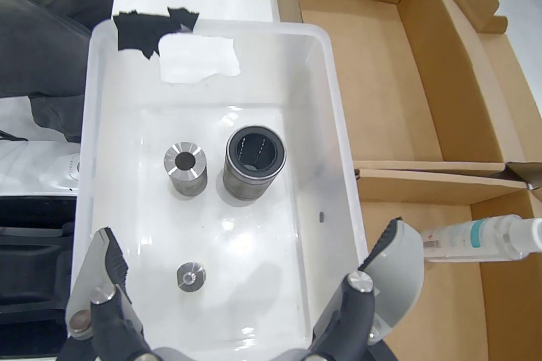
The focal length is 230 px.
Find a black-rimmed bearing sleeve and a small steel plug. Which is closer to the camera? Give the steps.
Black-rimmed bearing sleeve: at (253, 161), depth ≈ 23.6 cm
Small steel plug: at (191, 277), depth ≈ 19.4 cm
Comparison: 19.4 < 23.6
Closer: small steel plug
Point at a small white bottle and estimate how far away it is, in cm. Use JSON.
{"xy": [488, 239], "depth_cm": 18.5}
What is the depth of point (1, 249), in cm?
46.7
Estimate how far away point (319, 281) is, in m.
0.220
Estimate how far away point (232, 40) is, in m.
0.198
